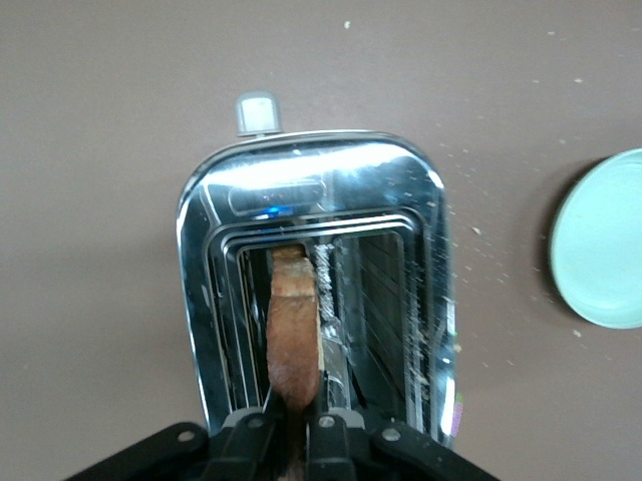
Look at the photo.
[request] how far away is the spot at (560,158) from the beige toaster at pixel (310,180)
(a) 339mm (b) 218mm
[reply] a
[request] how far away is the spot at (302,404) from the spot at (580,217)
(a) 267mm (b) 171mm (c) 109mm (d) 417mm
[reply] d
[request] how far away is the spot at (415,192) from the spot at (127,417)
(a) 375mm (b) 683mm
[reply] a
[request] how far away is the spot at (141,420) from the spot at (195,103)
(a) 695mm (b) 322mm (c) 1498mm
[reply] b
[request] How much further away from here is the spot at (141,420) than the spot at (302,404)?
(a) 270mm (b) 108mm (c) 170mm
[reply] a
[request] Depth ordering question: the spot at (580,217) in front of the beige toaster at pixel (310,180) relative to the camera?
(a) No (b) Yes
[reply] a
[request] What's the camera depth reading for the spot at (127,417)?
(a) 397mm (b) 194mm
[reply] a
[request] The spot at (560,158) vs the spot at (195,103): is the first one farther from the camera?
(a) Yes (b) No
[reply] a
